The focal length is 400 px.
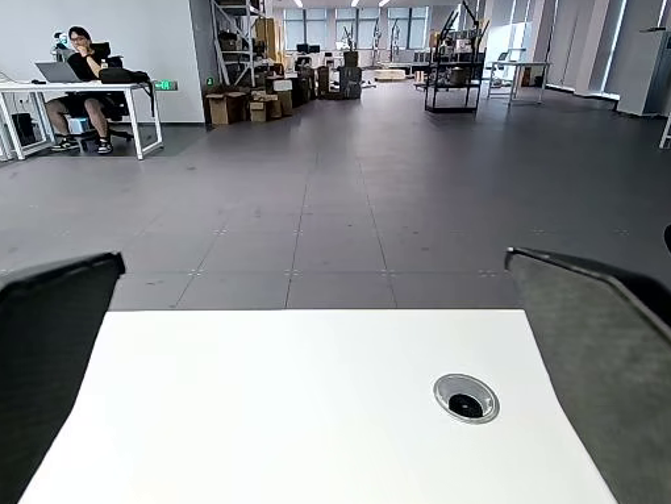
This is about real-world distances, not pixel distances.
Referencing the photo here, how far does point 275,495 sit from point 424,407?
0.527 feet

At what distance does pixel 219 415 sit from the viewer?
0.39 meters

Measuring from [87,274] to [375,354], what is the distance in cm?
40.9

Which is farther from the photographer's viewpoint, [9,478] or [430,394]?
[430,394]

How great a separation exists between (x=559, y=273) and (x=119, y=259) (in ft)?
0.32

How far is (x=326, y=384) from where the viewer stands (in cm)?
41.9

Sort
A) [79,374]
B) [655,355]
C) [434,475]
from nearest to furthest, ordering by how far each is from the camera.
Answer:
[655,355]
[79,374]
[434,475]

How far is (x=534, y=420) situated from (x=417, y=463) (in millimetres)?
127

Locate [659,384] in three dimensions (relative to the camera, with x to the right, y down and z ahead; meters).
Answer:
(0.042, 0.017, 0.051)

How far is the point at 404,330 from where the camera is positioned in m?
0.50

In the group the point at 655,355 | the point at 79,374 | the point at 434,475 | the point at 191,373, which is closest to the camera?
the point at 655,355

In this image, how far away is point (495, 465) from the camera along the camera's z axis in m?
0.33

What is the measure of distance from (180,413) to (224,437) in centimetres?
5.7

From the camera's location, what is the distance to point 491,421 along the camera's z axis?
14.69 inches

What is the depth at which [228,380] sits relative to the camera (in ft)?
1.40

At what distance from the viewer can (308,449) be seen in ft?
1.15

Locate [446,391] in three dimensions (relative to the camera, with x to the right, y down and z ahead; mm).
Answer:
(115, 145, 409)

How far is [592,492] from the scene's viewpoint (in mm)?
306

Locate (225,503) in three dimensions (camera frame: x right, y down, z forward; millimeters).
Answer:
(-84, 192, 305)

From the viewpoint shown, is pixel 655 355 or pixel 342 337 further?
pixel 342 337

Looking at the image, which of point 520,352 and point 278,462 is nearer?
point 278,462

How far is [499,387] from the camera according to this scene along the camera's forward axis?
414 millimetres
